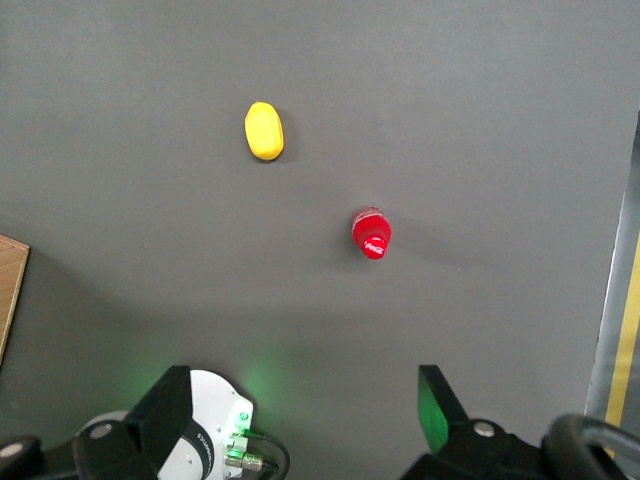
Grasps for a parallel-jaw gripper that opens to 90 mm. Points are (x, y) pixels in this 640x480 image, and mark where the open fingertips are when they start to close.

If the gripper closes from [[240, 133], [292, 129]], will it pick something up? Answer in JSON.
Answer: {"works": true}

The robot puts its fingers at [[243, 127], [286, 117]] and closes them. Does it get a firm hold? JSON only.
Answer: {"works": true}

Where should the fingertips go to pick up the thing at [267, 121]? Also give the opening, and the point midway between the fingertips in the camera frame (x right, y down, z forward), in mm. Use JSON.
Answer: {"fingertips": [[244, 134], [289, 129]], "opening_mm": 69, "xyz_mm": [-86, -162, 574]}

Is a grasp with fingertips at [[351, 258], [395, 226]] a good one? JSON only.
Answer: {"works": true}

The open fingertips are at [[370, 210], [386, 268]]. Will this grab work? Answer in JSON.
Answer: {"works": true}

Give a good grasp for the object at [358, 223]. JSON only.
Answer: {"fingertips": [[350, 244], [391, 231]]}

